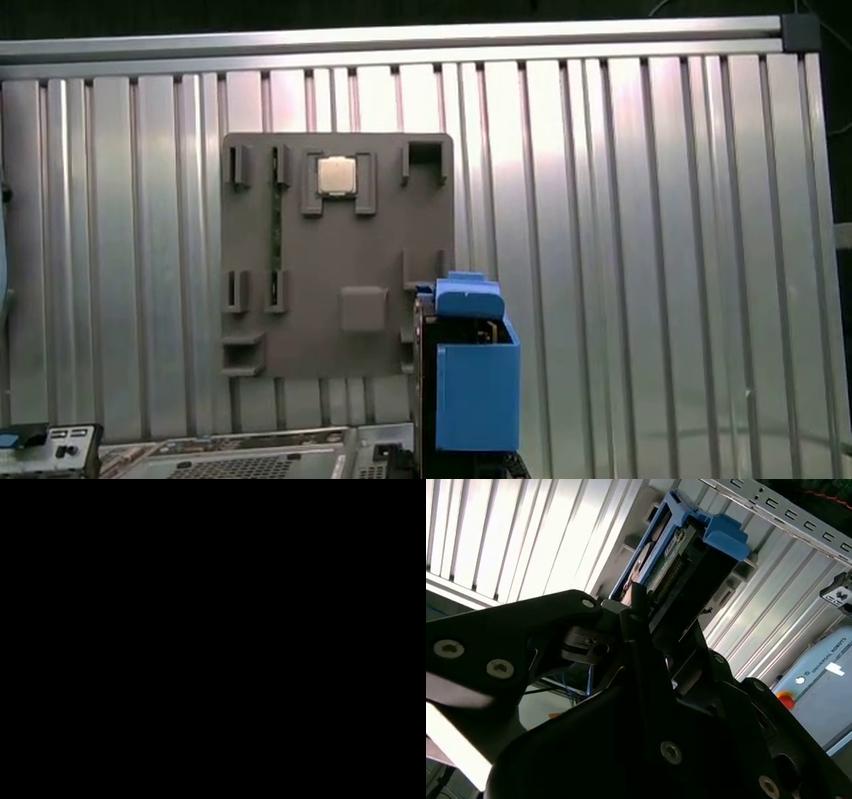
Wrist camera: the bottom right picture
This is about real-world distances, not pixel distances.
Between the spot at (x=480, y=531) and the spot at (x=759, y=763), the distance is 510 mm.
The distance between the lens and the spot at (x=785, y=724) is 104 mm.
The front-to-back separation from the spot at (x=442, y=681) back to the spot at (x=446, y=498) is 361 mm.
